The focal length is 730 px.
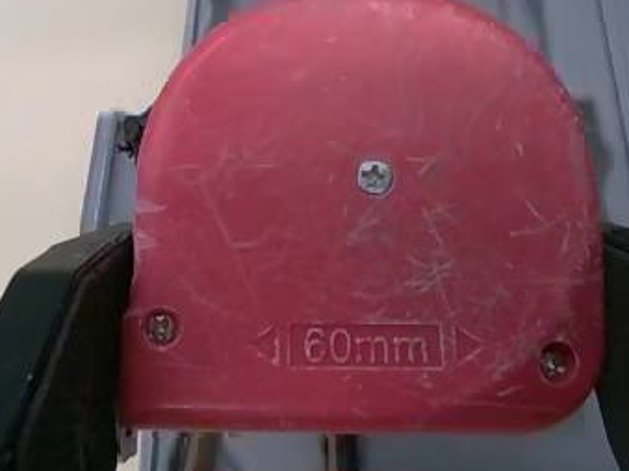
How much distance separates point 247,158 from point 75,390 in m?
0.033

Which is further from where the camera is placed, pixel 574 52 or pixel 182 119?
pixel 574 52

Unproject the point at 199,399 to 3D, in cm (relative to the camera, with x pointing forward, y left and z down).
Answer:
(8.8, 1.4, 1.9)

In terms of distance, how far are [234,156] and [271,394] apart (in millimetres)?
29

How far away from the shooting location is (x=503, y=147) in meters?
0.088

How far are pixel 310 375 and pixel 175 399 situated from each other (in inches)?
0.64

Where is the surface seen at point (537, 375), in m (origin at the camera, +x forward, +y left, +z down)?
(0.086, -0.026, 0.016)

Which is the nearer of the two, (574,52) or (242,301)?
(242,301)

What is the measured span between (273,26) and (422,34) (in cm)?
1.9

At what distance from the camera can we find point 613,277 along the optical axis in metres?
0.089

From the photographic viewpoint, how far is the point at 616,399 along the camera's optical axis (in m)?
0.091

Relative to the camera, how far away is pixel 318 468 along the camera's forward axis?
173mm

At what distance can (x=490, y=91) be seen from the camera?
89 mm

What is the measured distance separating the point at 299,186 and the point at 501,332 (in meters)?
0.029

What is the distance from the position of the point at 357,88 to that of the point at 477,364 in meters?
0.036

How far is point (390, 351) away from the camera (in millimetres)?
87

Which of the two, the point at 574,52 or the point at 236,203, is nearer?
the point at 236,203

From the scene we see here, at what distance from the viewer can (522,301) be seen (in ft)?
0.284

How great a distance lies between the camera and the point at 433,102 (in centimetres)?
8.9

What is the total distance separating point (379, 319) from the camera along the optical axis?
3.43 inches

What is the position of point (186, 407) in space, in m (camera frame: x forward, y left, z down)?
(0.088, 0.015, 0.020)
